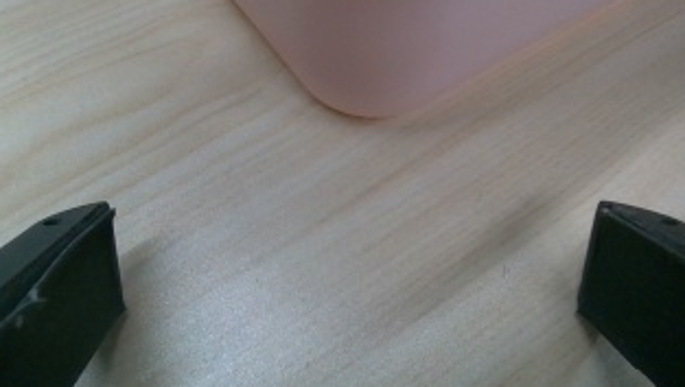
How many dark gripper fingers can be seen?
Two.
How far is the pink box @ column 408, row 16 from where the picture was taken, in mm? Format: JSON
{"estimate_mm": 86}
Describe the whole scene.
The camera looks down at a pale wood-grain surface that fills most of the view. A smooth, pale pink object with a rounded corner is partly visible at the top, cut off by the edge of the photo. Dark gripper fingers come in at the lower left and lower right, with nothing held between them.
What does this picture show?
A close view of a light wood-grain surface, with a gripper's two dark fingers at the sides and the rounded corner of a smooth pale pink object at the top.
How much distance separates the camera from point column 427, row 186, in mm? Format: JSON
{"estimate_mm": 111}
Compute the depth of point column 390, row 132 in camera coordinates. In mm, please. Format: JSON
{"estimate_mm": 117}
